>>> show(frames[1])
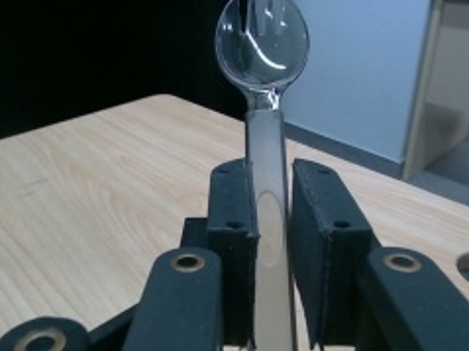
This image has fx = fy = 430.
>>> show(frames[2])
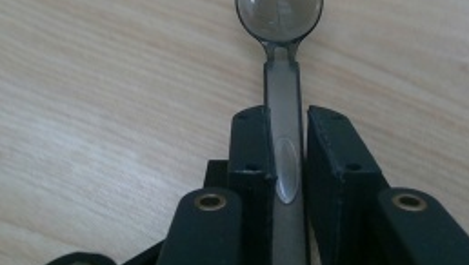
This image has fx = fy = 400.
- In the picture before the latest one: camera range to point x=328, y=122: 175.7 cm
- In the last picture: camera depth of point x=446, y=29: 13.9 cm
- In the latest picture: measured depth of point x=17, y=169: 11.9 cm
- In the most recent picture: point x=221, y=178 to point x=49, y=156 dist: 6.4 cm
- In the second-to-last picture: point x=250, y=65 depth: 11.7 cm
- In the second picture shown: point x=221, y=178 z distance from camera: 8.4 cm
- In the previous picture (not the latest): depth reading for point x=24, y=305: 31.2 cm
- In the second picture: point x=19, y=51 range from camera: 14.0 cm
